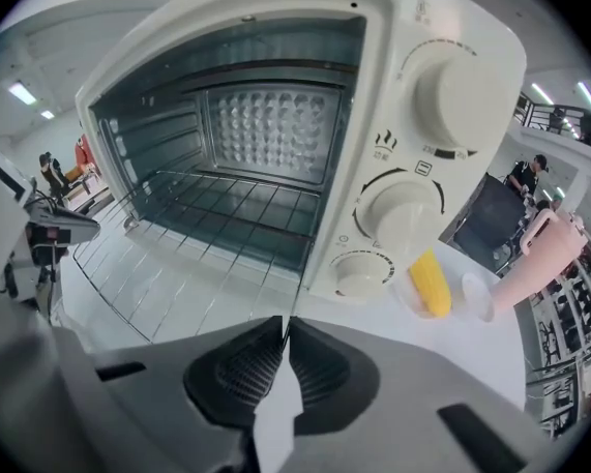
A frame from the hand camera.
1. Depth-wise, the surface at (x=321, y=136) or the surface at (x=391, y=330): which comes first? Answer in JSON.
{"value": "surface at (x=391, y=330)"}
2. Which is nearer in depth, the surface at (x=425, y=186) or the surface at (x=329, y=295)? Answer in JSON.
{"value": "surface at (x=425, y=186)"}
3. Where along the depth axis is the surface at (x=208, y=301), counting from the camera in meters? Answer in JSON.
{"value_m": 0.170}
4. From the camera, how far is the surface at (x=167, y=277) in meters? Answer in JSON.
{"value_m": 0.174}
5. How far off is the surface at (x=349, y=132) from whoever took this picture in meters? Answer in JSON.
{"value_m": 0.068}
